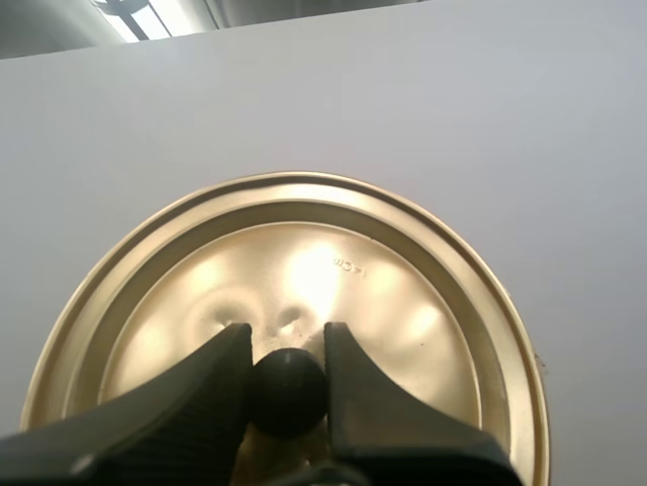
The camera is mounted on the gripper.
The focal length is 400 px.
Range to the spot at (450, 63)? Give it in cm. 39.7
how far the spot at (541, 302) from the spot at (450, 135)
Give it in cm. 17.6
The spot at (242, 151) — depth? Give it in cm. 38.5
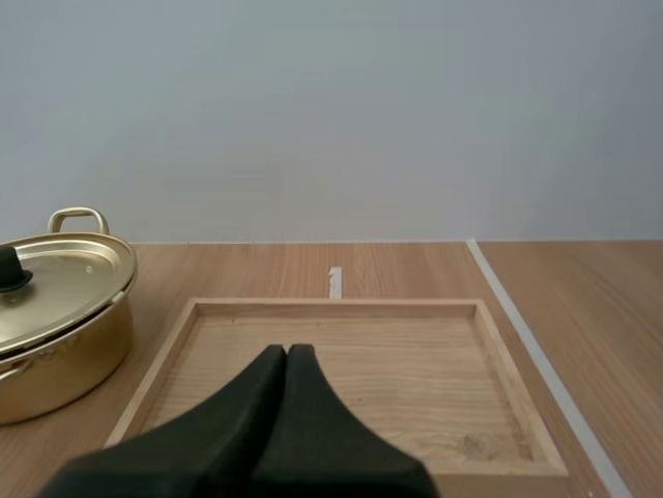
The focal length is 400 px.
Range to the wooden tray located at (336, 308)? Give it in cm. 35.4
how far the pot located at (57, 332) from the wooden tray located at (336, 308)
Give it in cm. 20.4
The pot located at (57, 332) — depth? Give it in cm. 24.9
